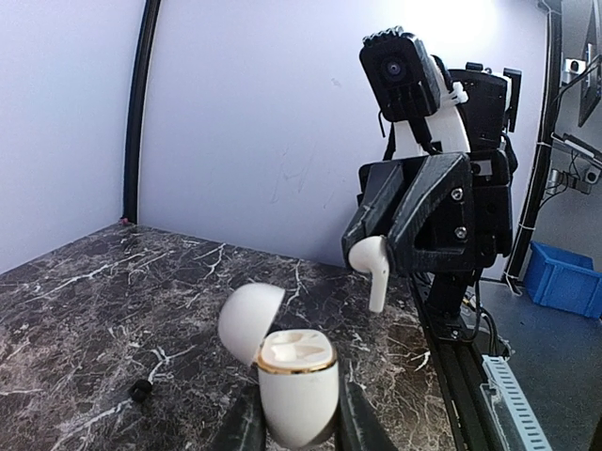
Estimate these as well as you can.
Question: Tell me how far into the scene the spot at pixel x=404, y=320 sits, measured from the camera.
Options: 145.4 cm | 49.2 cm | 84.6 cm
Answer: 49.2 cm

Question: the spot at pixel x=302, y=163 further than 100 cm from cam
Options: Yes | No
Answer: No

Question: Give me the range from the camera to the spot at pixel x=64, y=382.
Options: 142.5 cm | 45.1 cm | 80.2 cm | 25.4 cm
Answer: 25.4 cm

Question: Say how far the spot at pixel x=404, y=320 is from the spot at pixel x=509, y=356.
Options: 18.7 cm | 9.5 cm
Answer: 18.7 cm

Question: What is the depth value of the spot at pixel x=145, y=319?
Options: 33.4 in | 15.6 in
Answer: 15.6 in

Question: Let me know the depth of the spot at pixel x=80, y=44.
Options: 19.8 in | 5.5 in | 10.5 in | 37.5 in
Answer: 19.8 in

